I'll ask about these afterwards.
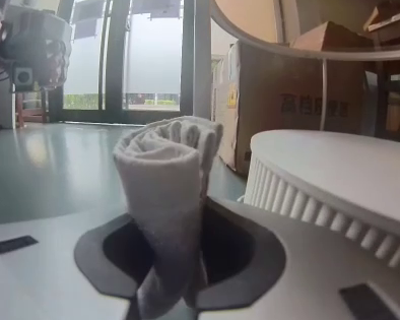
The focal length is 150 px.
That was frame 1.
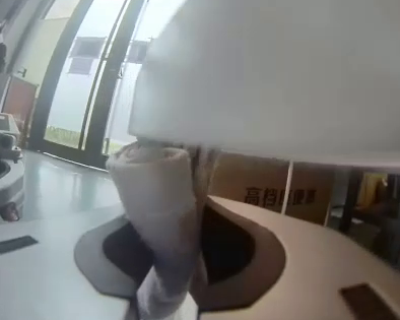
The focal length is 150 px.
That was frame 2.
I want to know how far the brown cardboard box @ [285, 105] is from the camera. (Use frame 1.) 0.506 meters
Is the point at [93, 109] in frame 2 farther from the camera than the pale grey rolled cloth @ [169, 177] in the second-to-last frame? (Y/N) Y
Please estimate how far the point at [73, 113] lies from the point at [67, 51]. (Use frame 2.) 0.846 meters
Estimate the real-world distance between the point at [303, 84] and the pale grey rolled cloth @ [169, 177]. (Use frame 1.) 0.642 meters
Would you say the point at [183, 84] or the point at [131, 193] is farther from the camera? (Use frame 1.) The point at [183, 84]
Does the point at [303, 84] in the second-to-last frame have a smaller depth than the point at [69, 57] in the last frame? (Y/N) Y
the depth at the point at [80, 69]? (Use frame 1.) 1.182 meters
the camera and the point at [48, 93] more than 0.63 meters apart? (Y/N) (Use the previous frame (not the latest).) Y
